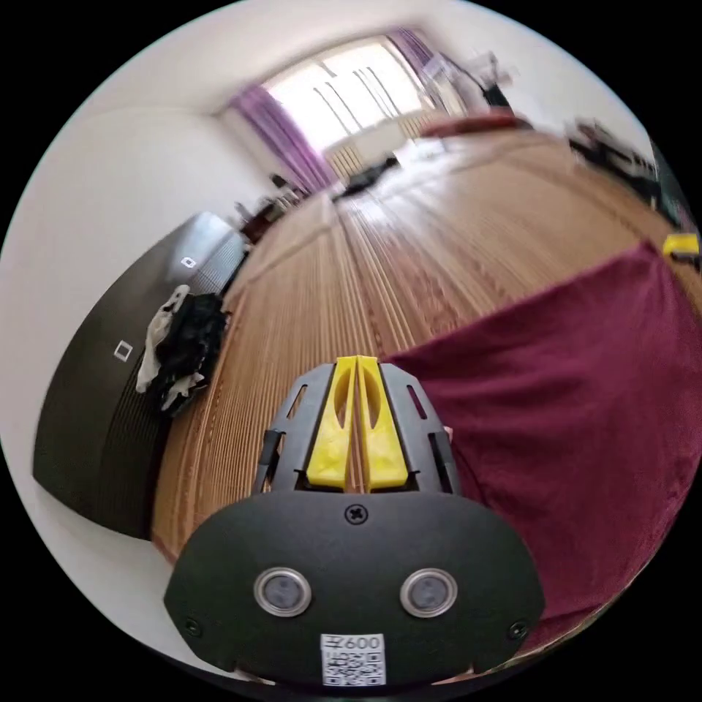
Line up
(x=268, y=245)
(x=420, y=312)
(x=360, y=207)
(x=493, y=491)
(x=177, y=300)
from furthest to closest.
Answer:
(x=268, y=245) > (x=360, y=207) > (x=177, y=300) > (x=420, y=312) > (x=493, y=491)

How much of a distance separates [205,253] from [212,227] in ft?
1.548

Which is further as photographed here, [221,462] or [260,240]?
[260,240]

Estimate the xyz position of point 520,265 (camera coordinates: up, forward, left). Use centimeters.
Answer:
(22.9, 38.0, -40.7)

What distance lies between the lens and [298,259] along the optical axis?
99.1cm

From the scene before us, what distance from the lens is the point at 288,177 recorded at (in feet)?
11.251

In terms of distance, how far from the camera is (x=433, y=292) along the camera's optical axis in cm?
47.7

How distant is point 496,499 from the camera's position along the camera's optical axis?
0.216 meters

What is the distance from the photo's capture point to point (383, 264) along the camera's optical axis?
0.624 metres

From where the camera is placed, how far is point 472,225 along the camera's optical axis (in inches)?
20.31

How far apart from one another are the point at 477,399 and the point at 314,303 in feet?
1.957

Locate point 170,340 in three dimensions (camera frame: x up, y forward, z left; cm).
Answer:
(7.3, 65.1, 76.5)

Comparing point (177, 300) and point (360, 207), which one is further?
point (360, 207)

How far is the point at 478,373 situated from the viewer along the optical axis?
328 millimetres

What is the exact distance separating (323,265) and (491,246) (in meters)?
0.632

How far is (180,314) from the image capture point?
2.299ft

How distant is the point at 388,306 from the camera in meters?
0.529

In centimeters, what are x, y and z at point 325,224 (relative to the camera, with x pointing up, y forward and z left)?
(82.4, 111.2, 18.5)

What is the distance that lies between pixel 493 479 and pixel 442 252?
0.568 metres

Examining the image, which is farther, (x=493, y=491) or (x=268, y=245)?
(x=268, y=245)

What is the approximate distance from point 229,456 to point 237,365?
37.6 centimetres

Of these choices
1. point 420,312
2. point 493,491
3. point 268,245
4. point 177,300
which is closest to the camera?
point 493,491

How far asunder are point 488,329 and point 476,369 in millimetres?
87
